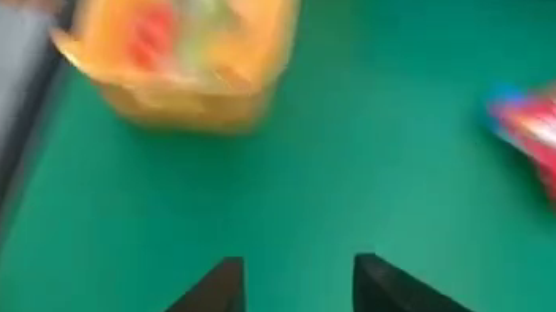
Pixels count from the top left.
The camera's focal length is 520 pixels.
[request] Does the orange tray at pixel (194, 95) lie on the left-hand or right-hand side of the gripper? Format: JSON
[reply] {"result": "left"}
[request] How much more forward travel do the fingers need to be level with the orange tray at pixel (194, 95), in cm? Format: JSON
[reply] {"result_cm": 15.3}
